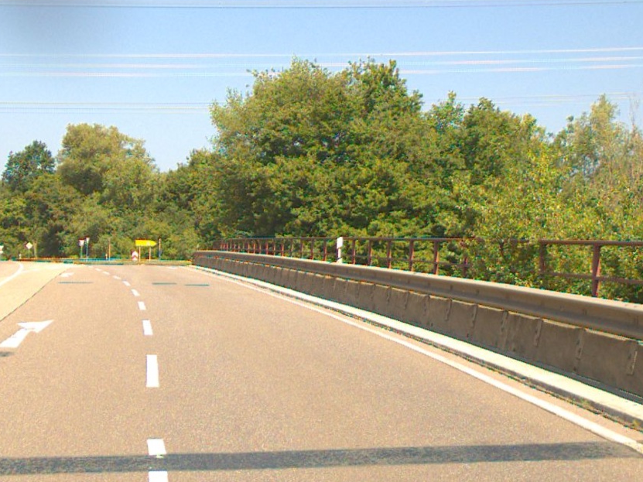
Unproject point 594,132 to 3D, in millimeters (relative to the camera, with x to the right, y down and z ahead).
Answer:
(14841, -5626, 68528)

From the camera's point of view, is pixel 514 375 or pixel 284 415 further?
pixel 514 375

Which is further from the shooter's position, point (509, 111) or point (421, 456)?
point (509, 111)

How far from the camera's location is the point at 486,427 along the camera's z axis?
9758 millimetres

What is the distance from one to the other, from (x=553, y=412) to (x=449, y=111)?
58.0 metres

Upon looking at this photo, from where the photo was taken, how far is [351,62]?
66509mm

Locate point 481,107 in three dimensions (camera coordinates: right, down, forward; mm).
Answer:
(8757, -6962, 68911)

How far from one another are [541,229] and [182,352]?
537 cm

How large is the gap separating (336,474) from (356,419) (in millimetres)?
2140

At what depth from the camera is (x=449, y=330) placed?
17.7 metres

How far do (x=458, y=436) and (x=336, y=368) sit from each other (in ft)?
14.5

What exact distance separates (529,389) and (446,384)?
806 mm

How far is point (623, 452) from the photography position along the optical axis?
28.8 ft

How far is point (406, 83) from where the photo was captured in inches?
2658

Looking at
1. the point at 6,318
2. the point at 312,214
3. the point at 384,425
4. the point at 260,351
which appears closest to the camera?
the point at 384,425

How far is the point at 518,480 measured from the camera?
771 centimetres

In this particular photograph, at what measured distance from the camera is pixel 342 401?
1093 cm

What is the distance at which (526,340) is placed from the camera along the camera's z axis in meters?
14.3

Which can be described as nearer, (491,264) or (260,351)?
(260,351)

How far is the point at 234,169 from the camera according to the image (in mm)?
64093

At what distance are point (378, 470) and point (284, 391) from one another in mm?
3656

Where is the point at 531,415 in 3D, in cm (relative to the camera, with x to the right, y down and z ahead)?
(174, 137, 1041)

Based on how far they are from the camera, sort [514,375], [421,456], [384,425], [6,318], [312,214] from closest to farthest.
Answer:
[421,456], [384,425], [514,375], [6,318], [312,214]
